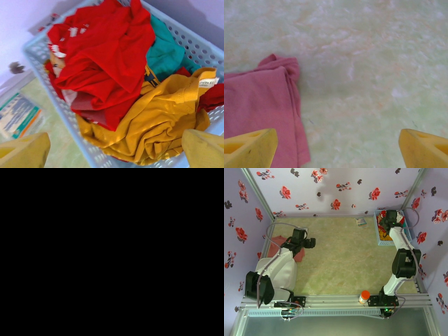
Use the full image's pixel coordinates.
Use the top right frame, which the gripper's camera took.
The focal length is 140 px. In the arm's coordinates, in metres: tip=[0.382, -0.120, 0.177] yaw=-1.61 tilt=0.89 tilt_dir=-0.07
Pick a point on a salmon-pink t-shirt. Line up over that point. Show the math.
Salmon-pink t-shirt: pixel (259, 105)
Spot straight below the gripper: (334, 133)
Gap right in the image ≈ -0.128 m
Gap up in the image ≈ 0.041 m
Image right, in the arm's axes = (cos(yaw), sin(yaw)) = (cos(-1.61), sin(-1.61)) = (-0.039, -0.999)
Image up, in the arm's axes = (-sin(yaw), cos(yaw)) = (0.999, -0.039)
Move = gap right * image right + gap up * image up = -0.128 * (-0.039, -0.999) + 0.041 * (0.999, -0.039) = (0.046, 0.126) m
Target = tip + move = (0.382, -0.120) + (0.046, 0.126) = (0.428, 0.006) m
Distance to move = sqrt(0.046^2 + 0.126^2) = 0.134 m
Lined up before moving (within 0.02 m)? 0.134 >= 0.02, so no
